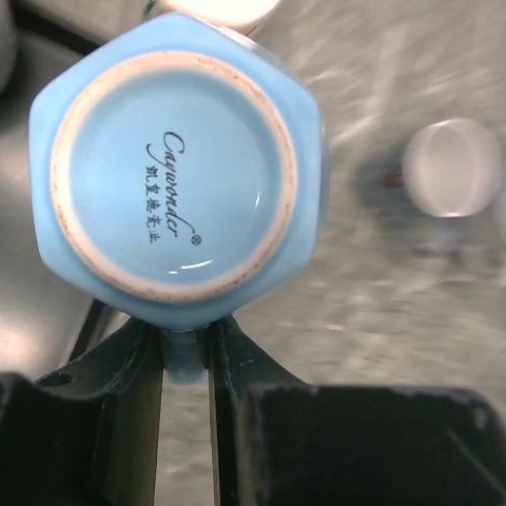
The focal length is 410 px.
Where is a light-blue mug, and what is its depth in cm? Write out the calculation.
Location: (180, 157)
Endpoints: (39, 251), (313, 96)
Apparent size = √((313 - 39)² + (251 - 96)²) = 315 px
Physical size ≈ 6.1 cm
Distance = focal length · physical size / apparent size = 410 · 6.1 / 315 = 7.9 cm
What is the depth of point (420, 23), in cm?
38.5
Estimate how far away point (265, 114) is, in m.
0.075
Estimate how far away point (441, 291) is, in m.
0.394
